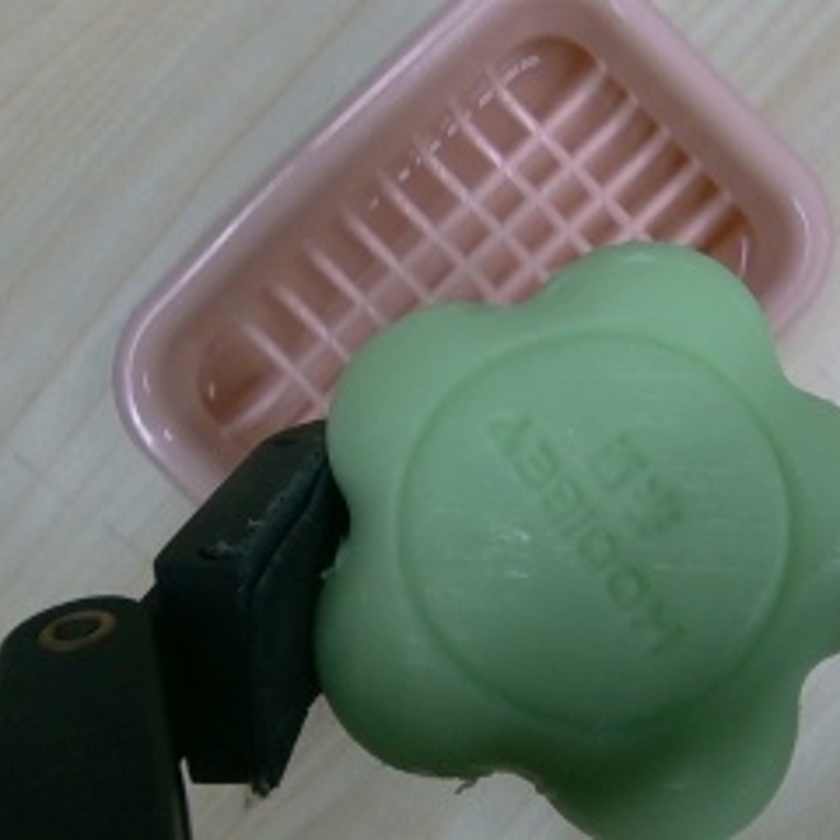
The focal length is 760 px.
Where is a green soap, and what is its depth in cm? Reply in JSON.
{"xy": [628, 544], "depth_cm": 7.0}
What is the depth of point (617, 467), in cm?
7.0
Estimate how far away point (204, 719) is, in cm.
6.8
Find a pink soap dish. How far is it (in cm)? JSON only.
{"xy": [551, 138], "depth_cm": 15.6}
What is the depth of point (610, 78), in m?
0.15
